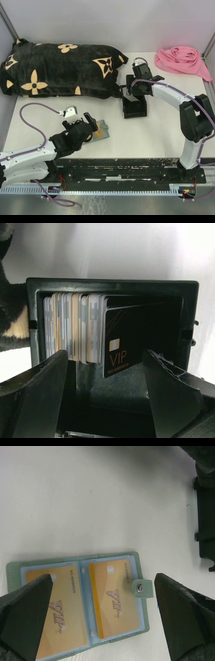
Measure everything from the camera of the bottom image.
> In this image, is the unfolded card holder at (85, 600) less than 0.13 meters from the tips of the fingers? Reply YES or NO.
YES.
